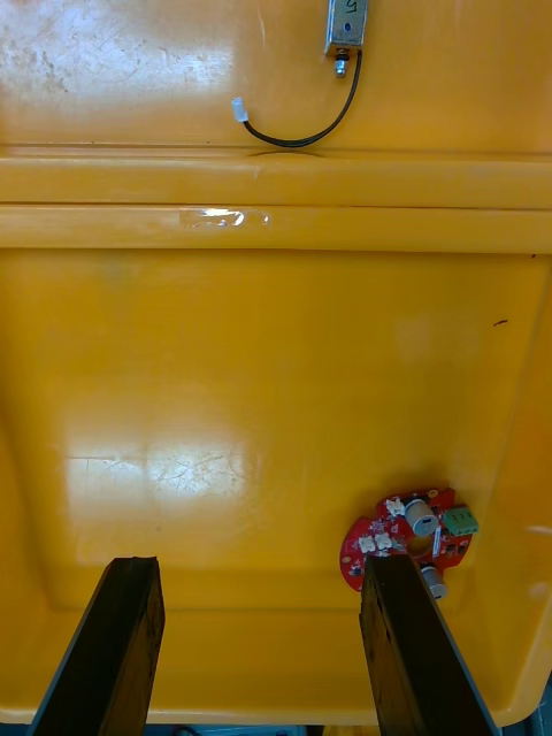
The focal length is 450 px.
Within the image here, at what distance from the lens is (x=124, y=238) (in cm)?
16.1

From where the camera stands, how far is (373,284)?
232 millimetres

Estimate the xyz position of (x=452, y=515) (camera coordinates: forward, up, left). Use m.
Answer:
(0.279, -0.099, -0.117)

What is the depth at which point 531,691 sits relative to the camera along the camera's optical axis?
10.67 inches

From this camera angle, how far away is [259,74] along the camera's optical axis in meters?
0.20

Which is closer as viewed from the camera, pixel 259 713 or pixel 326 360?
pixel 326 360

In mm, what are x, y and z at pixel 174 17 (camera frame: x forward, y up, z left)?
(188, 143, 38)

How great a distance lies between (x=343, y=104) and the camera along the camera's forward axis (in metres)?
0.20

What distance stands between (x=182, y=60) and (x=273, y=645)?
34.8 centimetres

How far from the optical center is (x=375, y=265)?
0.748ft

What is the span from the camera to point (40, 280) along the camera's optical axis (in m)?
0.23

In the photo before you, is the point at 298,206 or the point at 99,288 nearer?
the point at 298,206

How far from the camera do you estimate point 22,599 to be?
29.5cm

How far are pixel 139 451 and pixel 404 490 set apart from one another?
0.544ft

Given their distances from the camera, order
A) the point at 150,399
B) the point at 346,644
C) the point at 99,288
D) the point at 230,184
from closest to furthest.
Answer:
1. the point at 230,184
2. the point at 99,288
3. the point at 150,399
4. the point at 346,644

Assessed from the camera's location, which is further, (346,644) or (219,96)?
(346,644)

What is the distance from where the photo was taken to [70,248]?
0.16 metres

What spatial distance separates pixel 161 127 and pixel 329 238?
103 mm

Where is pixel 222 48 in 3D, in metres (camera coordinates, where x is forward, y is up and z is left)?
(0.192, 0.132, 0.018)

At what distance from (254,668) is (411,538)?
135 mm

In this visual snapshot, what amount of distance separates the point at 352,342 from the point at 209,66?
5.78 inches

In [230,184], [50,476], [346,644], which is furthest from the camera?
[346,644]
